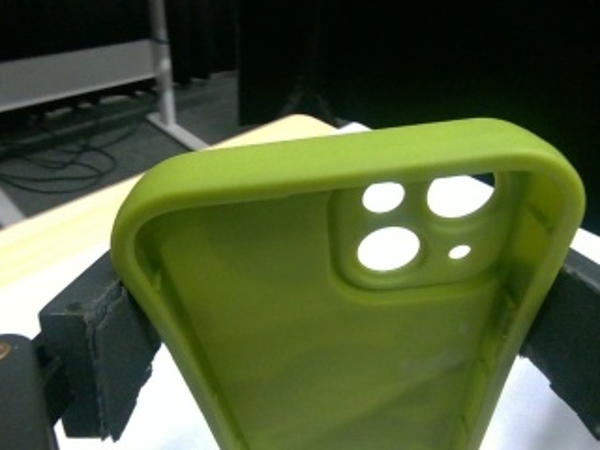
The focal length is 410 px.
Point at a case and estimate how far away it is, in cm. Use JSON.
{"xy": [297, 310], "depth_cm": 8.5}
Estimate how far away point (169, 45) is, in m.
1.996
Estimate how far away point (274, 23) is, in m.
1.329
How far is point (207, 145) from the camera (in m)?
1.715
